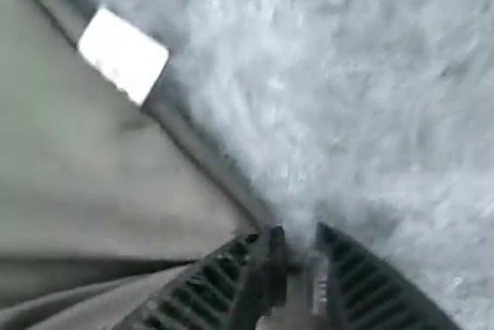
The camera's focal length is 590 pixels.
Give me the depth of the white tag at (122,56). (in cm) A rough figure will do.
About 12 centimeters from the camera.

